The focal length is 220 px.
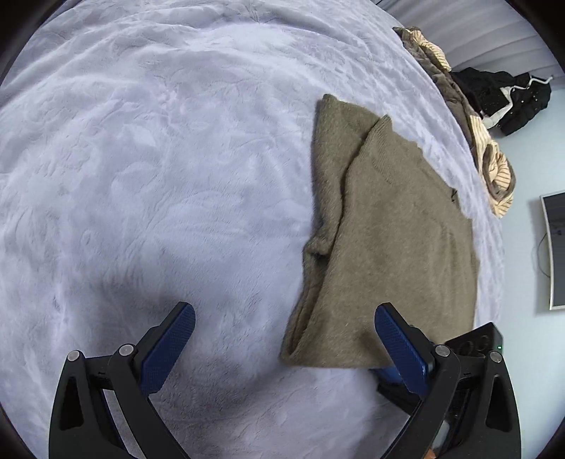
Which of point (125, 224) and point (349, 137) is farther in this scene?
point (349, 137)

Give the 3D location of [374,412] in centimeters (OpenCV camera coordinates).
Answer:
(10.2, 19.4, 16.9)

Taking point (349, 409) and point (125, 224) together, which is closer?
point (125, 224)

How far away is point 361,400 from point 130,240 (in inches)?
9.63

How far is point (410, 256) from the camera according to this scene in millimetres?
208

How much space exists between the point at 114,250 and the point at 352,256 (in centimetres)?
17.6

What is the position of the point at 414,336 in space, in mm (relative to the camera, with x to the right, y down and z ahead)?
(56, 41, 73)

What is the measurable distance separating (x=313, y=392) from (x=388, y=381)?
9.1 centimetres

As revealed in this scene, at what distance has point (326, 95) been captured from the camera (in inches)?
7.77

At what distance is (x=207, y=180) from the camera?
14.1 centimetres

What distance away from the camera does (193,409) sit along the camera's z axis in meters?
0.105

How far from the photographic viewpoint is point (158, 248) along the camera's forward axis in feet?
0.393

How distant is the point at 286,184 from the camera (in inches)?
6.61

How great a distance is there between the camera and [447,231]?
26.6 centimetres

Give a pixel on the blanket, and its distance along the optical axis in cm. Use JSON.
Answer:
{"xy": [159, 159], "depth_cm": 12.7}

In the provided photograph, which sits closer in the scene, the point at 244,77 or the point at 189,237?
the point at 189,237

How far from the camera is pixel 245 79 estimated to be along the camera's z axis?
16.3 cm

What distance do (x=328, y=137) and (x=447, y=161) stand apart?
31.6 centimetres
